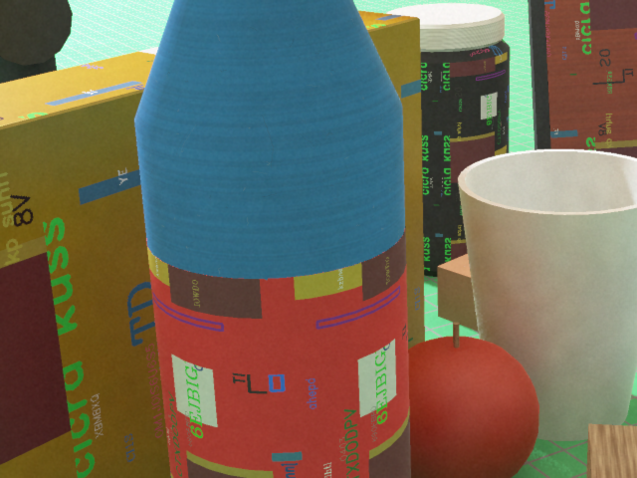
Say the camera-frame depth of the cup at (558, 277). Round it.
48 cm.
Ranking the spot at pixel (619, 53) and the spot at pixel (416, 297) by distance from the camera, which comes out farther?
The spot at pixel (619, 53).
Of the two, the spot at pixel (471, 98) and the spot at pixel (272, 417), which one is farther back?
The spot at pixel (471, 98).
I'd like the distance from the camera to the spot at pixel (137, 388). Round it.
43 cm.
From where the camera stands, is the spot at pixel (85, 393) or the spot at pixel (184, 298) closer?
The spot at pixel (184, 298).
